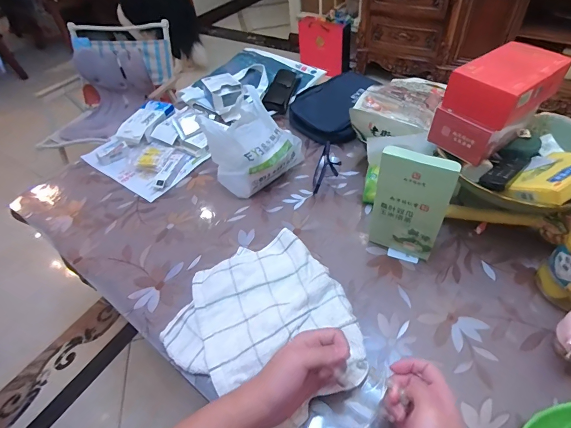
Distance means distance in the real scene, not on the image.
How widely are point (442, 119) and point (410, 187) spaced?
15.9 cm

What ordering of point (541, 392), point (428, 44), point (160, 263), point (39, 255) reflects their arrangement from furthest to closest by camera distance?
point (428, 44) → point (39, 255) → point (160, 263) → point (541, 392)

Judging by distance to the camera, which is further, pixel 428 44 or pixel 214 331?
pixel 428 44

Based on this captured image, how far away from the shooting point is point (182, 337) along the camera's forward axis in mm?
545

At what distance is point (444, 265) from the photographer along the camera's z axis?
600mm

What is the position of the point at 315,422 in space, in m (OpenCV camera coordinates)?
(0.041, 0.275, 0.461)

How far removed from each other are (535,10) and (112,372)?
7.752ft

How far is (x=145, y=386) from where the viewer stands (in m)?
1.08

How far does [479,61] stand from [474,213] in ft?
0.91

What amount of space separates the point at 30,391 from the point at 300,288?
1.01 meters

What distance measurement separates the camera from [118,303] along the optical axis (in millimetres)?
616

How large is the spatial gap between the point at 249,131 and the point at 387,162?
0.35 metres

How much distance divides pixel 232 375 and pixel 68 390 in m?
0.85

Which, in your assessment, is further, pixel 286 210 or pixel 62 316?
pixel 62 316

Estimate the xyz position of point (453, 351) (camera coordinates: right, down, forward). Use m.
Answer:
(0.249, 0.203, 0.501)

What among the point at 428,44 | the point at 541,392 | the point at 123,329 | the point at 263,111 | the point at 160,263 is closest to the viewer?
the point at 541,392

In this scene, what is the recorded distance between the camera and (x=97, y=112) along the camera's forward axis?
1.58 m

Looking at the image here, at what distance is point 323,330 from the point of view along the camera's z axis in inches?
17.07

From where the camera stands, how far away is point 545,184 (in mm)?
504

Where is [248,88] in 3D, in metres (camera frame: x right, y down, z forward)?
(-0.084, -0.287, 0.758)

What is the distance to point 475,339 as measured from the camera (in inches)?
20.13

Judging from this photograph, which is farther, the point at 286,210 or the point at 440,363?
the point at 286,210

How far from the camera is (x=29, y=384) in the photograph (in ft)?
3.54
